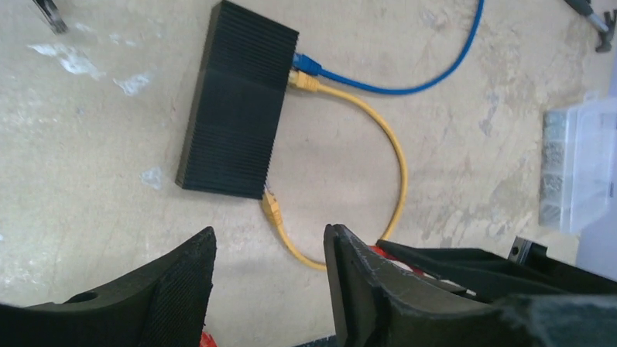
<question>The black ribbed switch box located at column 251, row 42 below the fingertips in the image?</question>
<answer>Nope.</answer>
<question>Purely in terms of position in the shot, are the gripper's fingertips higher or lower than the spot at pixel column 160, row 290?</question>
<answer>Higher.</answer>
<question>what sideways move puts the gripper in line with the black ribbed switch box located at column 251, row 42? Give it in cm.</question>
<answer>2 centimetres left.</answer>
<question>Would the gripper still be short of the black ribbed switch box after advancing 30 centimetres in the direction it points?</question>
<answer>Nope.</answer>
